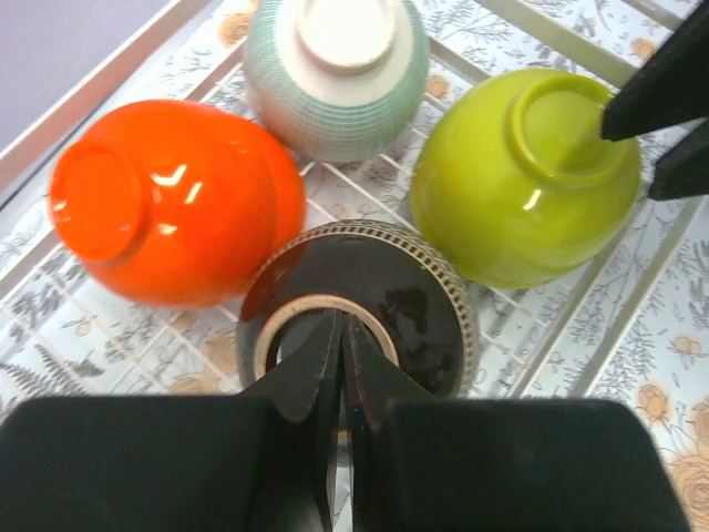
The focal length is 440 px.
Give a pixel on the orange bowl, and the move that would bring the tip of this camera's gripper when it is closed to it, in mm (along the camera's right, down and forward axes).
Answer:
[166, 204], offset (-74, -46, 34)

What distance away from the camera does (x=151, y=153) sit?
0.184m

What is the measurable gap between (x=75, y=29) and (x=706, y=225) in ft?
1.540

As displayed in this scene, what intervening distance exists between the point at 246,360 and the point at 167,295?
63mm

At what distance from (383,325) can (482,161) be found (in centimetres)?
9.4

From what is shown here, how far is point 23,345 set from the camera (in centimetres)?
27.9

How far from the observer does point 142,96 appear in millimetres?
331

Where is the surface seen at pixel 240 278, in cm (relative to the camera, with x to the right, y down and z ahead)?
(-5.3, 0.4, 21.9)

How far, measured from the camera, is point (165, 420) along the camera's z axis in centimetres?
3.3

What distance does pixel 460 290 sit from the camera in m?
0.174

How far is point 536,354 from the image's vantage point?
10.99 inches

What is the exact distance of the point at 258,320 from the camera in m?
0.167

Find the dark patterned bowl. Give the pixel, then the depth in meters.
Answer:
[415,299], 0.159 meters

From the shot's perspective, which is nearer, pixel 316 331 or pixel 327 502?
pixel 327 502

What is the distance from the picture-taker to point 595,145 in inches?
7.22

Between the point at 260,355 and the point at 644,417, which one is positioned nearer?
the point at 260,355

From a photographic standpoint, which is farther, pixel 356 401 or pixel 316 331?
pixel 316 331

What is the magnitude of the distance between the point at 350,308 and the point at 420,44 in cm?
16.2

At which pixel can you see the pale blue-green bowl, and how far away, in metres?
(331,78), 0.213 metres

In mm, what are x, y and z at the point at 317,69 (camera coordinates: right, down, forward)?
(-14, -98, 211)
